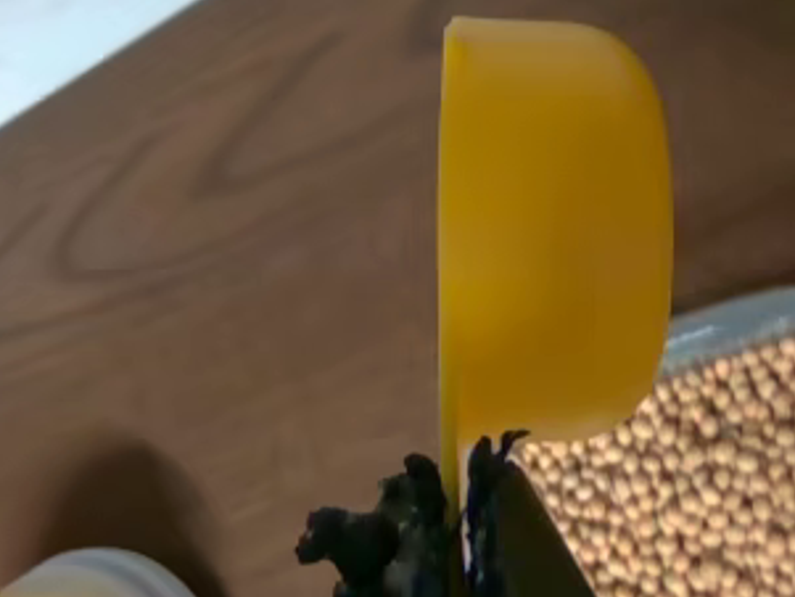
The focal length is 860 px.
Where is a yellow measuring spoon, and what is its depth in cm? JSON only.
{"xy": [555, 239], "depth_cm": 9.5}
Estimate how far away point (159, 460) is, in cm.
42.2
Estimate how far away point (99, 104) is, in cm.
49.0
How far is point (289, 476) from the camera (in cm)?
39.2
